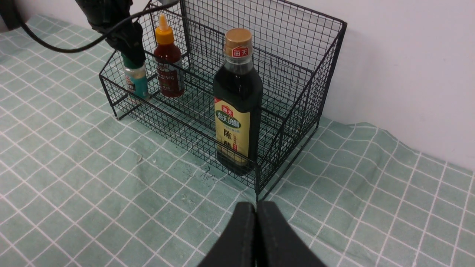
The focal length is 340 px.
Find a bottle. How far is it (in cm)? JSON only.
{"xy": [236, 82], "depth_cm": 44.5}
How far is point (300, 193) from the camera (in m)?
0.59
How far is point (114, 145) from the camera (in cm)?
67.3
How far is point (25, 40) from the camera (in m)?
0.93
